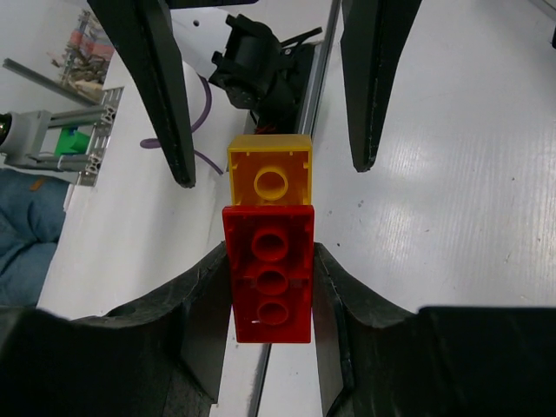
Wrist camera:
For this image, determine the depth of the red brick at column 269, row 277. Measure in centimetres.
13.0
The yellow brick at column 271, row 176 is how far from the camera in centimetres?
12.9
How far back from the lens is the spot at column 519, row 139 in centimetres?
34.6
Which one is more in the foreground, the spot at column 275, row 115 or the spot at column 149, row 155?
spot at column 275, row 115
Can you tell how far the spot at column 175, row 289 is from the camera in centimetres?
9.1
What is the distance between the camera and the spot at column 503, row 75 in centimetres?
36.8
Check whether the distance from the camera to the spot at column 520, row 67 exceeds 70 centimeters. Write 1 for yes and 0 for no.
0
